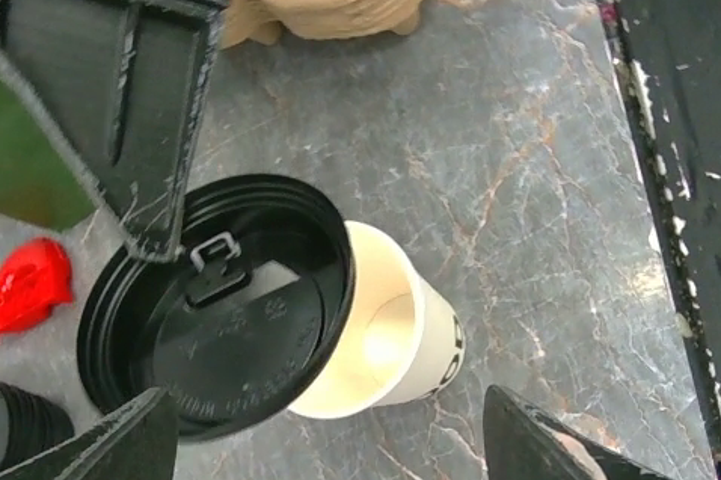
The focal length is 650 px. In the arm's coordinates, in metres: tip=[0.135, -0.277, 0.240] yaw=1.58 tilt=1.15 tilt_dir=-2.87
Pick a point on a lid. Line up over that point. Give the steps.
Lid: pixel (211, 326)
Where the gripper would land: (547, 428)
Gap right in the picture ≈ -0.059 m
Gap up in the picture ≈ 0.028 m
Picture right, in the arm's axes = (cos(yaw), sin(yaw)) = (cos(1.58), sin(1.58)) = (-0.009, 1.000)
Picture up, in the arm's axes = (-sin(yaw), cos(yaw)) = (-1.000, -0.009)
Move = gap right × picture right + gap up × picture up = -0.059 × (-0.009, 1.000) + 0.028 × (-1.000, -0.009) = (-0.027, -0.059) m
Goal = tip + move = (0.135, -0.277) + (-0.027, -0.059) = (0.108, -0.336) m
Distance to move = √((-0.027)² + (-0.059)²) = 0.065 m
Lined up before moving (within 0.02 m)? 0.065 ≥ 0.02, so no
